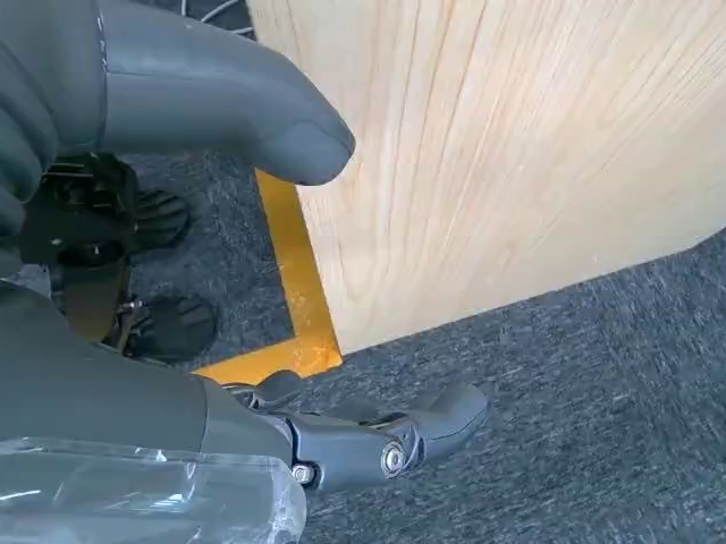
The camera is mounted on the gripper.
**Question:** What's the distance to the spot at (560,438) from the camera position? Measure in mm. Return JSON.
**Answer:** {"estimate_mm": 695}

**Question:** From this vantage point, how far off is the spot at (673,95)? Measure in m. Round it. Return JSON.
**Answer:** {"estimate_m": 0.30}

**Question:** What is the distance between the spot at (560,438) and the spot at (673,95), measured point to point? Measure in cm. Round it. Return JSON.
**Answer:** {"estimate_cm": 53}

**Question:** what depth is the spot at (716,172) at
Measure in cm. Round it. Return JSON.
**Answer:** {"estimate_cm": 46}

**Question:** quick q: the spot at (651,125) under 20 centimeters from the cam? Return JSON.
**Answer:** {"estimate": false}

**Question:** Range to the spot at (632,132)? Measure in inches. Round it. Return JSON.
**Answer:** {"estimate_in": 13}

